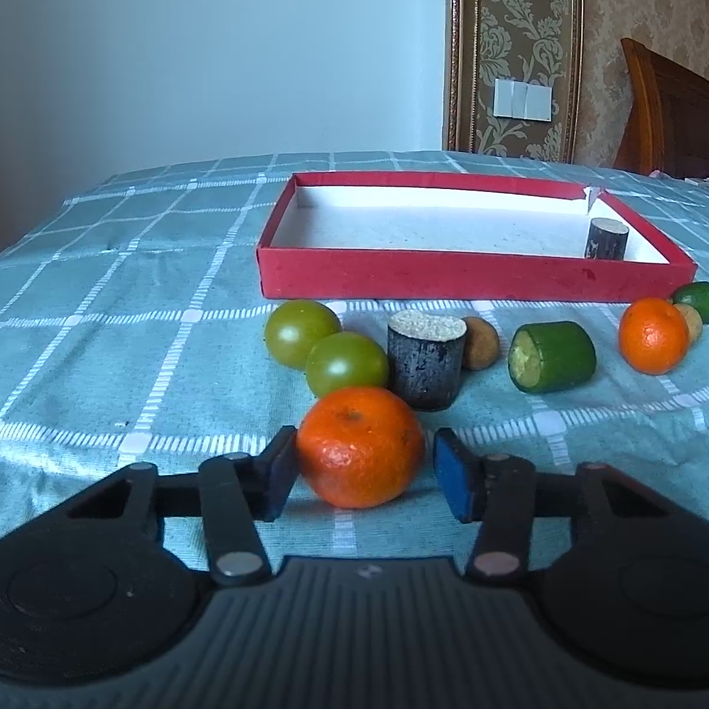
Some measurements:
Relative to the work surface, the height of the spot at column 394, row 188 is 2.1 centimeters.
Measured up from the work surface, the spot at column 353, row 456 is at 2.7 centimeters.
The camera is 13.5 centimeters above the work surface.
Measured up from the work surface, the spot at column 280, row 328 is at 2.6 centimeters.
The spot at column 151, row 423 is 0.0 centimeters above the work surface.
